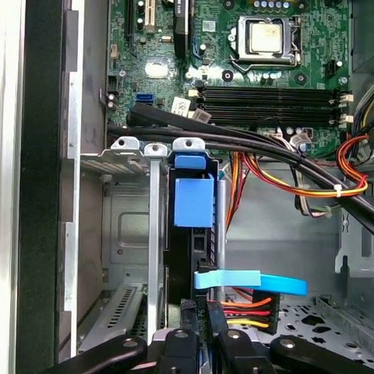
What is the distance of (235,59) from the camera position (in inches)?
12.23

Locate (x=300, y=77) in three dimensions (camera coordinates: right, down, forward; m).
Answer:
(0.115, -0.111, 0.313)

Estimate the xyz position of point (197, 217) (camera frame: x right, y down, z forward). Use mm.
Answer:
(6, 16, 164)

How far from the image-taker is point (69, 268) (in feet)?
0.499

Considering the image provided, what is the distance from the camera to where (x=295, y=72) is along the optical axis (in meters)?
0.314

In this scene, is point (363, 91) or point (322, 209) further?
point (363, 91)

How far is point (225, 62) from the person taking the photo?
1.021 feet

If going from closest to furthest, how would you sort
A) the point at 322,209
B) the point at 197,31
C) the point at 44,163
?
the point at 44,163
the point at 322,209
the point at 197,31

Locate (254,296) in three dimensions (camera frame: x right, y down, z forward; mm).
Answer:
(39, 63, 176)

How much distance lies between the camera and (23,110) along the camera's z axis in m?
0.147

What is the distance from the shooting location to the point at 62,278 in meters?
0.150

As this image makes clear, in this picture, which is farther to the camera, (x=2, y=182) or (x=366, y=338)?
(x=2, y=182)

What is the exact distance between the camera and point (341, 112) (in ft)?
0.982

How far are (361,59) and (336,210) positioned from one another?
0.154m

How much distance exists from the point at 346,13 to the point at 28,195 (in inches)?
13.73

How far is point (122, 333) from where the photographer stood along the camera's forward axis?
0.645 ft

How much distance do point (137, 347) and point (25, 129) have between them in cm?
11.1

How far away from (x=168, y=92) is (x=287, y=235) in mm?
190

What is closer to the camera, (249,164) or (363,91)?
(249,164)

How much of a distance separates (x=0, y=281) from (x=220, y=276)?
0.265 meters

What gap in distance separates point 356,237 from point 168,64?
23.9cm

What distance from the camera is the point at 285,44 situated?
31.0 centimetres

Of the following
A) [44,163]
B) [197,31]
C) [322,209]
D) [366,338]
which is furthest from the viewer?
[197,31]
